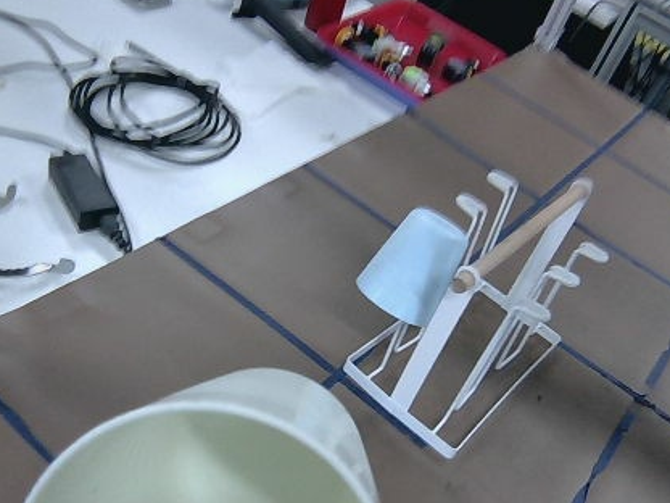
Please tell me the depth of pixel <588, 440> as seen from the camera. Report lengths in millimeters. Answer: Approximately 718 mm.
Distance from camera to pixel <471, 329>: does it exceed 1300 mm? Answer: No.
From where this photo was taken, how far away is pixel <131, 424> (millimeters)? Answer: Approximately 183 mm.
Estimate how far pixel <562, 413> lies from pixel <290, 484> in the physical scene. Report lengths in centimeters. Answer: Approximately 58.4 cm.
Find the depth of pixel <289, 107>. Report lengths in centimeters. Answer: Approximately 116.9 cm.
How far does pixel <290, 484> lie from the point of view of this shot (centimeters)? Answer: Approximately 21.3 cm.
